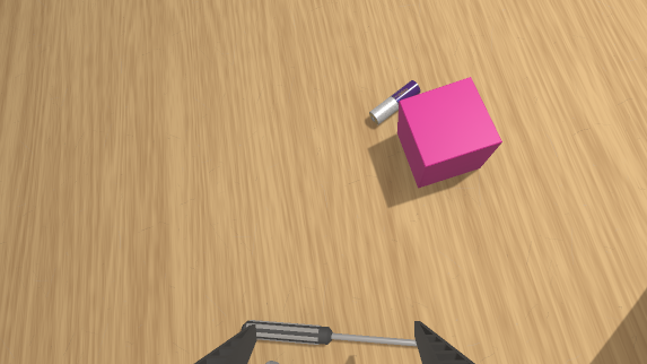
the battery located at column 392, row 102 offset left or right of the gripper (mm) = 46 right
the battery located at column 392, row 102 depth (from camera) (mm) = 279
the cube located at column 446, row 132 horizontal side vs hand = right
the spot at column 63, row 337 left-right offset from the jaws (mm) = 250 left
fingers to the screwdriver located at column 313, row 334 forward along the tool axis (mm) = 69
